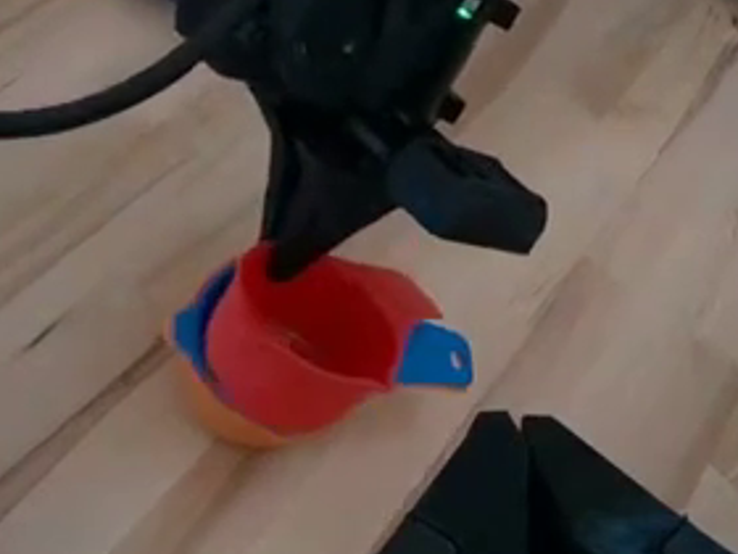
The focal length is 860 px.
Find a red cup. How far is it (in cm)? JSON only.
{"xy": [325, 336], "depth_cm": 39.2}
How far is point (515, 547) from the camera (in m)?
0.070
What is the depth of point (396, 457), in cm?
44.6
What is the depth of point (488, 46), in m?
0.588
